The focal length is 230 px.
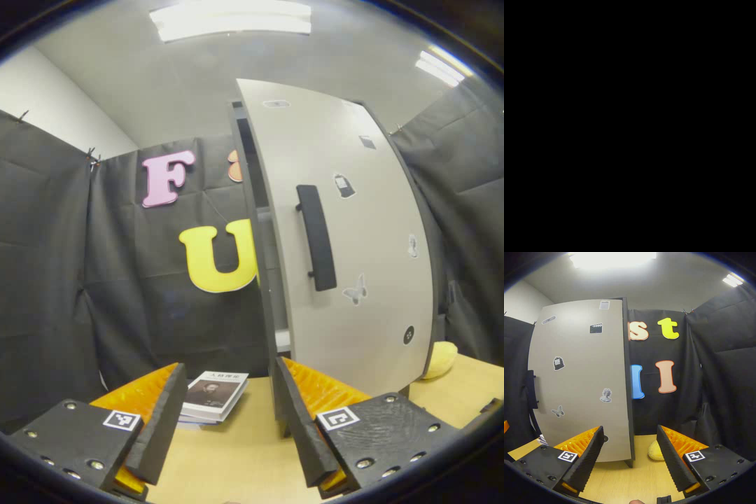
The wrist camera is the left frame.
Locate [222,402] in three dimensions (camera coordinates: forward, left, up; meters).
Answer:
(0.490, 0.067, -0.481)

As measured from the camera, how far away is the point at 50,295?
0.634m

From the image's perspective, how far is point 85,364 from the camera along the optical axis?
675 millimetres

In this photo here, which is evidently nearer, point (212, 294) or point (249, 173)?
point (249, 173)

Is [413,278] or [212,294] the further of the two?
[212,294]

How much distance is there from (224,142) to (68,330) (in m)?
1.371

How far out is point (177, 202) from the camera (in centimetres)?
103.2

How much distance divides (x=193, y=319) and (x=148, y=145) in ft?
9.511

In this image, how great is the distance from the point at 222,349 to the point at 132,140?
2.970 metres

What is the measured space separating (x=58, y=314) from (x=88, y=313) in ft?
0.614

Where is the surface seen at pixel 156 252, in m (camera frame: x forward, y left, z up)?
(0.963, 0.439, 0.003)

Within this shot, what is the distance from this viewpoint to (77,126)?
1.215m

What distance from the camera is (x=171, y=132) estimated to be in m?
2.350

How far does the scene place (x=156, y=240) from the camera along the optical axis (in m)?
0.976

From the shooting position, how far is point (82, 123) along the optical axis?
1.275 m

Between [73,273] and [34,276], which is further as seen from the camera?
[73,273]

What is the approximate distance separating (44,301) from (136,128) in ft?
8.516

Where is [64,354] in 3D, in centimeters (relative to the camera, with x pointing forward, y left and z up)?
(59.0, 76.8, -49.6)

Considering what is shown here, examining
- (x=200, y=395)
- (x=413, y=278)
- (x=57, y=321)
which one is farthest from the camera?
(x=57, y=321)

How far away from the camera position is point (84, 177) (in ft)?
3.168

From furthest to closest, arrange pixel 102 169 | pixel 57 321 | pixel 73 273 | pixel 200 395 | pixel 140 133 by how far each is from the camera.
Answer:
pixel 140 133 → pixel 102 169 → pixel 73 273 → pixel 57 321 → pixel 200 395

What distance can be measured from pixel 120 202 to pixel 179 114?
1883 mm

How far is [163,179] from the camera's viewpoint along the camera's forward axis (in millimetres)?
1049
